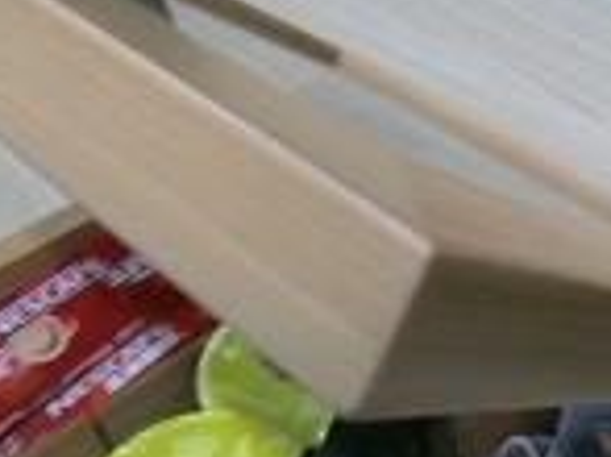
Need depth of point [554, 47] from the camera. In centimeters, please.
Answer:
I'd say 51 cm.
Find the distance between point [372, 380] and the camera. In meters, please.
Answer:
Roughly 0.06 m from the viewpoint.
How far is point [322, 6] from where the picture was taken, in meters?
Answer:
It's roughly 0.57 m from the lens.
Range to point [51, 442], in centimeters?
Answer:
Maybe 25 cm.
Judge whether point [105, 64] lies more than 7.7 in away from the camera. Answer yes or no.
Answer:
no
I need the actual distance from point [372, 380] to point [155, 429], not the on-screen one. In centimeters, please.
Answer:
roughly 19 cm
